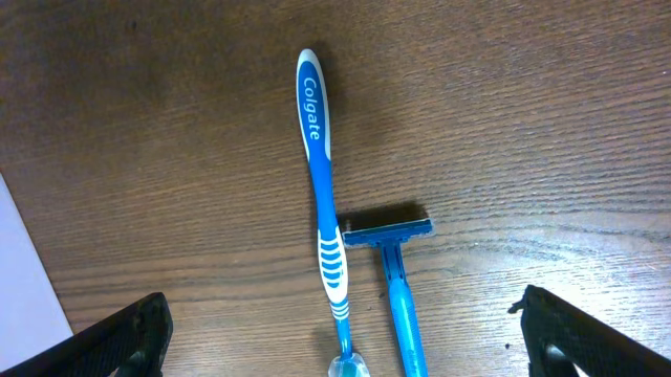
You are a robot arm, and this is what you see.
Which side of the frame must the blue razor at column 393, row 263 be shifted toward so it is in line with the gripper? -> Left
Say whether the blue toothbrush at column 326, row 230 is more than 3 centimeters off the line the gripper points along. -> No
